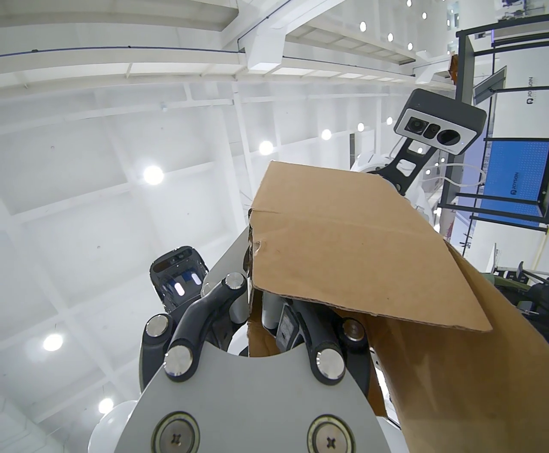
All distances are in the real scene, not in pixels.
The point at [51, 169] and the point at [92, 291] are 1.71 m apart.
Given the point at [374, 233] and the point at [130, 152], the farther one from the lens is the point at [130, 152].
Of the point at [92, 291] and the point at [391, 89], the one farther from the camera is the point at [391, 89].
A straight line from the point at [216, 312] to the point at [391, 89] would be 6.28 m long.
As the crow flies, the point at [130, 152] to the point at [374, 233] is 3.24 m.
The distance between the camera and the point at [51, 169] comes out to 2.37 m.
